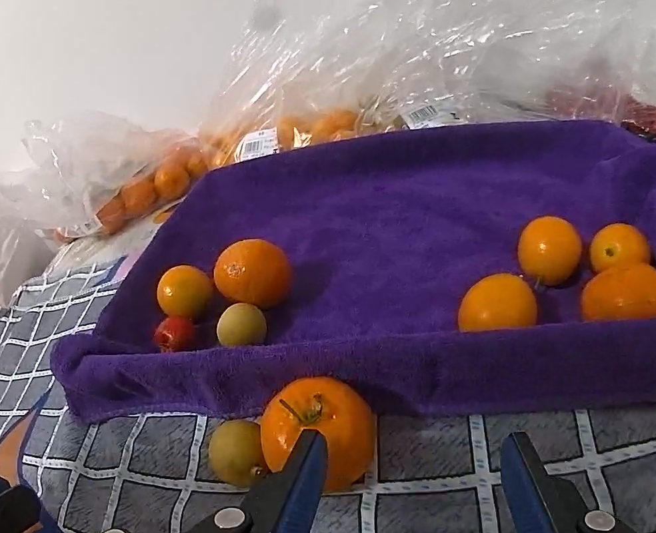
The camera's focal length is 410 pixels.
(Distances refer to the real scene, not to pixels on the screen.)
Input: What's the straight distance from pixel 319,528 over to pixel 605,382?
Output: around 0.118m
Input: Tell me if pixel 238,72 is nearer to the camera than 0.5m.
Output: yes
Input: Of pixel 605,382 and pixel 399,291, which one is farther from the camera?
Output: pixel 399,291
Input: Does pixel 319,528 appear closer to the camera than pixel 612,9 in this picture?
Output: yes
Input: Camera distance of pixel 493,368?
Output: around 0.131m
